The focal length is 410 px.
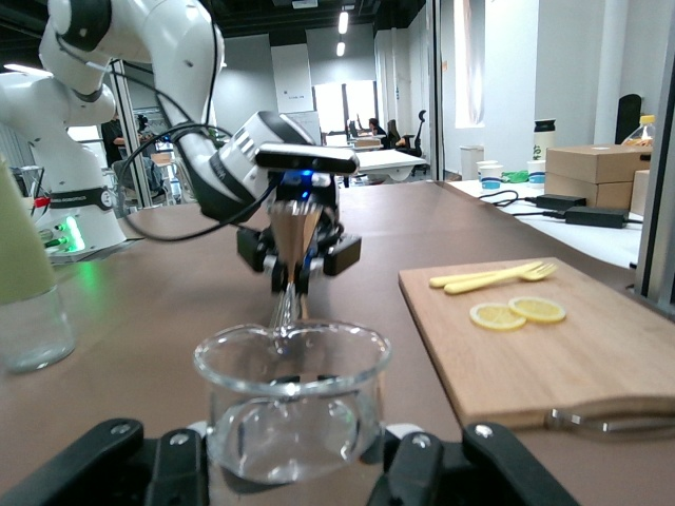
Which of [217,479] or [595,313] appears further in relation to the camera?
[595,313]

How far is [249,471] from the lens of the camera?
0.09m

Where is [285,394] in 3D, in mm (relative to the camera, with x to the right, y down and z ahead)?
(-15, 38, 111)

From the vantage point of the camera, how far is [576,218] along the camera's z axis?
0.86 meters

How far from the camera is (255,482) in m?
0.09

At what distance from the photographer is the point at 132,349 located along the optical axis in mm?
481

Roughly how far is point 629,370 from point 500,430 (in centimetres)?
30.1

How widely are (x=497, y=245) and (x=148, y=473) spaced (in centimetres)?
73.4

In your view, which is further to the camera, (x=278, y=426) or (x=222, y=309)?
(x=222, y=309)

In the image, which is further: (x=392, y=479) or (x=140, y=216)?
(x=140, y=216)

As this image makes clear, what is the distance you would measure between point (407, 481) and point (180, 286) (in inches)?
25.72

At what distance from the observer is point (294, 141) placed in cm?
45.1

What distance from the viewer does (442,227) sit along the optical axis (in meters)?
0.91

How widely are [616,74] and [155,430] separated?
3129 millimetres

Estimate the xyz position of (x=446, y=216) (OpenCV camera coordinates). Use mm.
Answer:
(265, -95, 1018)

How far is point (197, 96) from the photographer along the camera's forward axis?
557 millimetres

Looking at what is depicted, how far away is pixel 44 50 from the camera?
0.74 metres

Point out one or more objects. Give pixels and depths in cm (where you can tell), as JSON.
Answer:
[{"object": "glass tumbler", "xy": [290, 391]}, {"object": "jigger", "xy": [293, 249], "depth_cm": 38.3}]
